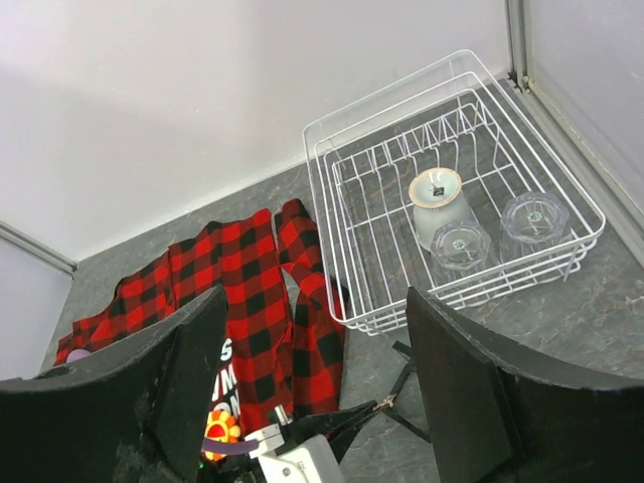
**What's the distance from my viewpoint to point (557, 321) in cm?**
approximately 46 centimeters

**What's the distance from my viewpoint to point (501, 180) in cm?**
approximately 59 centimeters

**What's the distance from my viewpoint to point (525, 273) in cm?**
approximately 50 centimeters

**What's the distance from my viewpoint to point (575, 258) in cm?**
approximately 45 centimeters

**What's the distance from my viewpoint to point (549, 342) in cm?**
approximately 45 centimeters

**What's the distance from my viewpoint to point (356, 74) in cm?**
approximately 74 centimeters

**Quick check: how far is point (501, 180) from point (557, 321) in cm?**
approximately 23 centimeters

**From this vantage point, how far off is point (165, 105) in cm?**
approximately 75 centimeters

